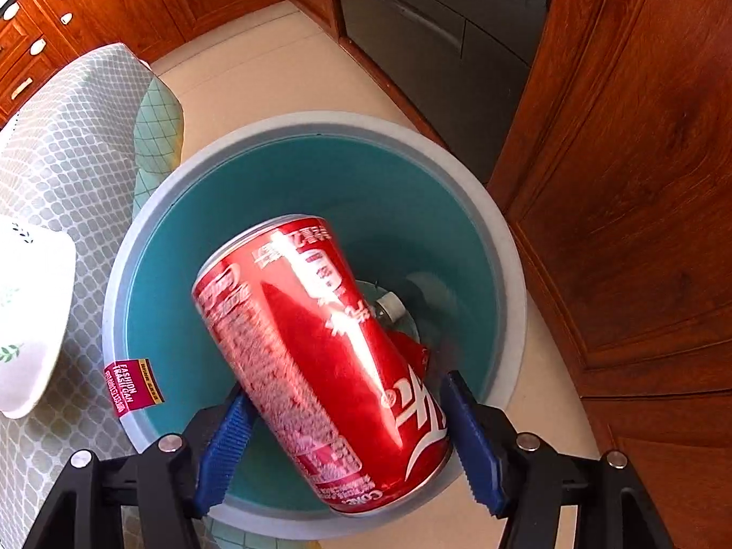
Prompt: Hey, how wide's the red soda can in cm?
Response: 4.5 cm

